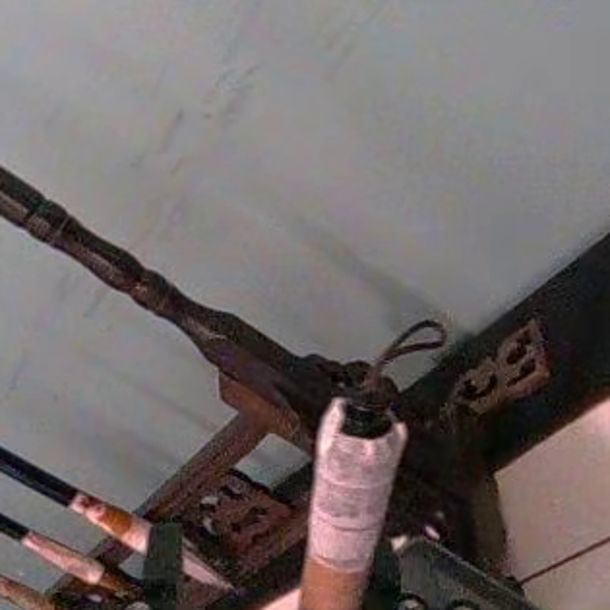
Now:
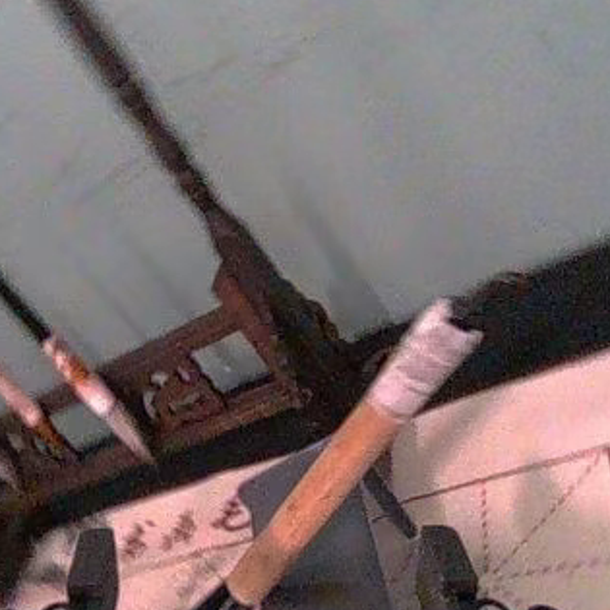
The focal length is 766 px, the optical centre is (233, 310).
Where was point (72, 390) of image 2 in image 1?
[118, 540]
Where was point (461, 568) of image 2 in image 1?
on the gripper
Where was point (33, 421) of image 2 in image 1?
[95, 579]
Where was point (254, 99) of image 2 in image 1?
[222, 151]
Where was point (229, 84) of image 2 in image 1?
[189, 145]
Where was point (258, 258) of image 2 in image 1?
[259, 348]
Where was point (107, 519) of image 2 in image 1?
out of view
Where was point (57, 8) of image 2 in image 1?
out of view
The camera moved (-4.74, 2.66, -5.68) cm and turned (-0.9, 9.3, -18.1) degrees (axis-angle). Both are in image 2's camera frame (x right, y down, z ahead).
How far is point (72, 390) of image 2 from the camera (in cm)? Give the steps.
Match in image 1: (118, 540)
Lens distortion: small
Without the rotation = (118, 540) rotated by (0.9, -9.3, 18.1) degrees = (-79, 468)
Parallax in x = -79 - 72 = -151 px
Pixels from centre = -79 - 233 = -312 px
Depth = (focal length * move right - pixels from centre * move ahead) / parallax = (766 * (-4.74) - (-312) * (-5.68)) / (-151) = (-3630.84 - 1772.16) / (-151) = -5403 / (-151) = 35.8 cm
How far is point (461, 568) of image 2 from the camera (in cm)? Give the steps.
Match in image 1: it moves with the camera, so can't triangulate
Estimated depth ≈ 15.0 cm
